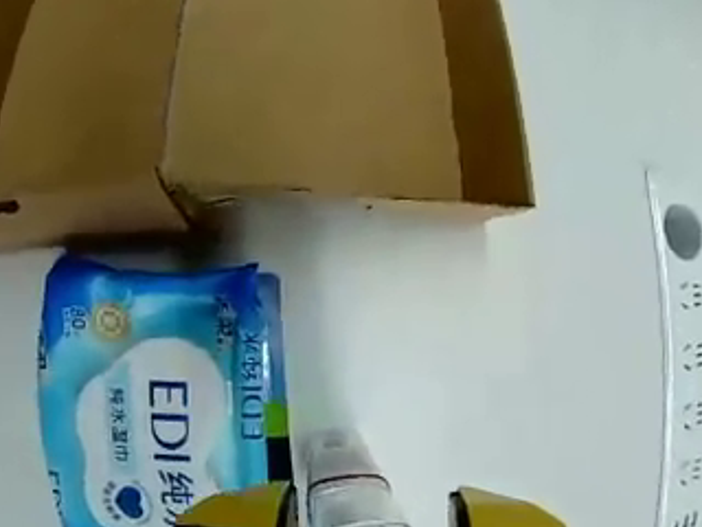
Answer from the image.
depth at the spot at pixel (66, 121)	9 inches
the spot at pixel (244, 159) depth value	6 inches
viewer distance to the spot at pixel (670, 14)	12 inches
measured depth of the spot at pixel (505, 251)	10 inches
camera-to-spot at pixel (268, 60) distance	7 inches
the spot at pixel (9, 486) camera depth	8 inches
Euclidean distance the spot at pixel (345, 143) to the spot at pixel (66, 121)	7 inches
